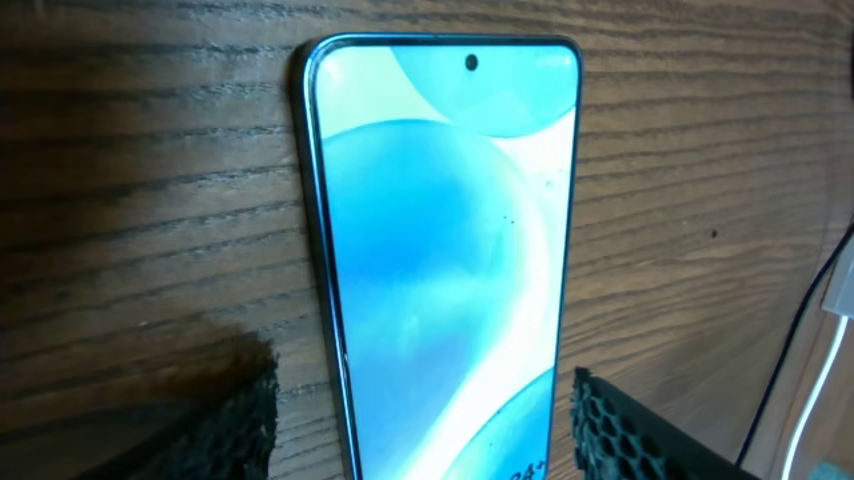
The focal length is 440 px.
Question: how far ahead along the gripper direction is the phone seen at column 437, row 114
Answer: About 2.3 centimeters.

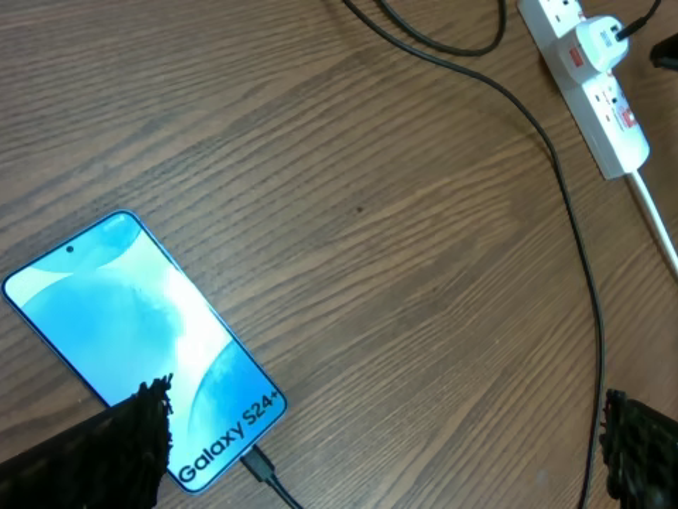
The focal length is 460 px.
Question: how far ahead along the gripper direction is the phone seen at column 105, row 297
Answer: About 14.6 centimeters.

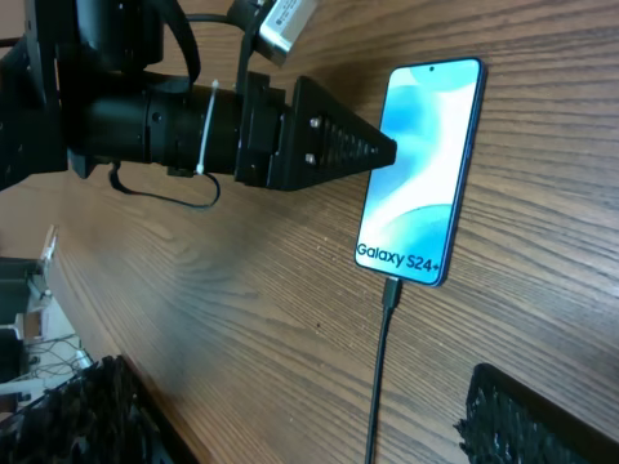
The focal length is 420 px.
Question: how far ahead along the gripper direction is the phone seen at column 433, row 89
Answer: About 24.0 centimeters.

